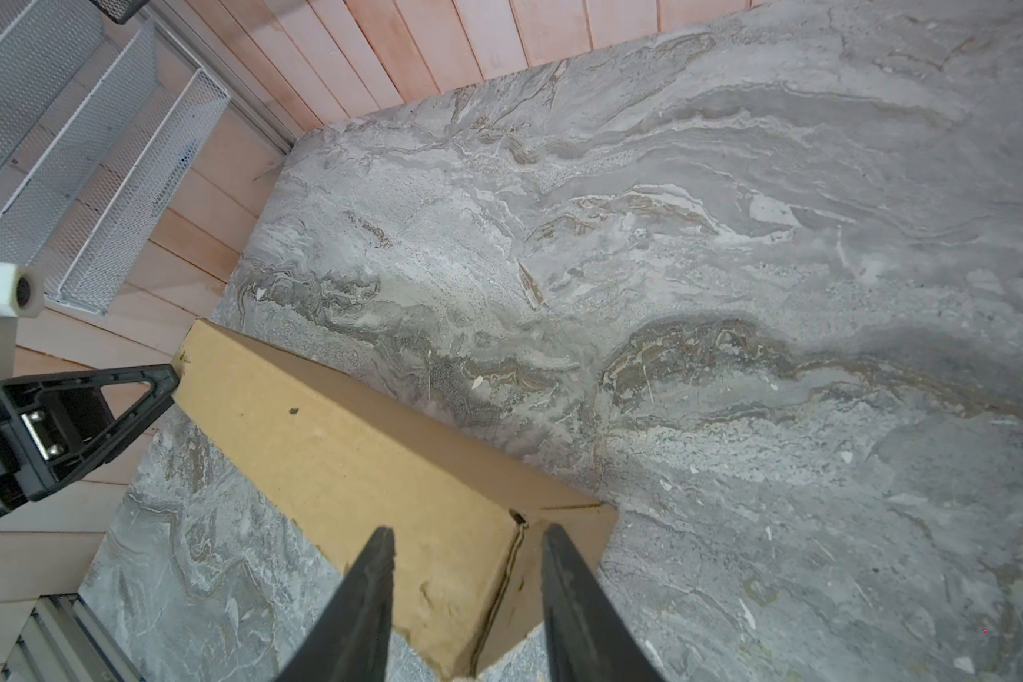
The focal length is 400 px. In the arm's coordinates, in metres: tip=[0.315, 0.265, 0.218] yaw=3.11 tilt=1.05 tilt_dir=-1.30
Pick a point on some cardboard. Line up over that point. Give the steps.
Cardboard: pixel (354, 462)
Where the gripper would land: (527, 548)
Gap right in the picture ~ -0.077 m
Gap up in the picture ~ 0.033 m
Picture right, in the arm's axes = (cos(yaw), sin(yaw)) = (cos(3.11), sin(3.11)) = (-1.000, 0.032)
Picture up, in the arm's axes = (-sin(yaw), cos(yaw)) = (-0.032, -1.000)
Move = gap right * picture right + gap up * picture up = -0.077 * (-1.000, 0.032) + 0.033 * (-0.032, -1.000) = (0.076, -0.035) m
Goal = tip + move = (0.315, 0.265) + (0.076, -0.035) = (0.391, 0.230) m
Distance to move = sqrt(0.076**2 + (-0.035)**2) = 0.084 m
Lined up already (within 0.02 m)? 0.084 >= 0.02, so no
